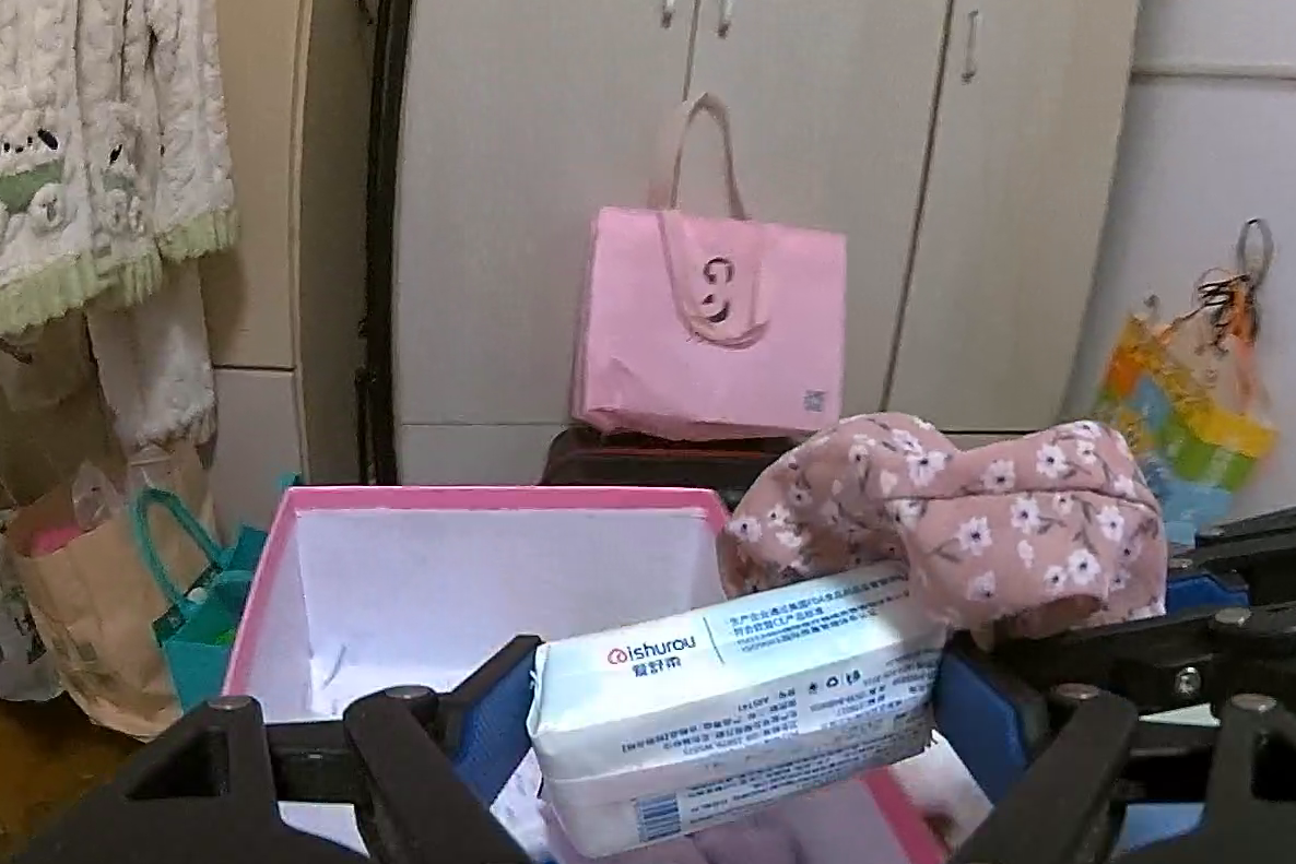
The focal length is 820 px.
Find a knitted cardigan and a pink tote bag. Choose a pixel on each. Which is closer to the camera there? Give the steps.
Knitted cardigan: at (97, 197), depth ≈ 64.5 cm
Pink tote bag: at (710, 326), depth ≈ 96.8 cm
Compare the depths: 64.5 < 96.8
Closer: knitted cardigan
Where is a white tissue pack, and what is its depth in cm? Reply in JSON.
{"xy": [680, 724], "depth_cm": 12.9}
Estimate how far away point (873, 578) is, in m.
0.152
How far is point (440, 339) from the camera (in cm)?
100.1
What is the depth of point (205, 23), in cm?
73.2
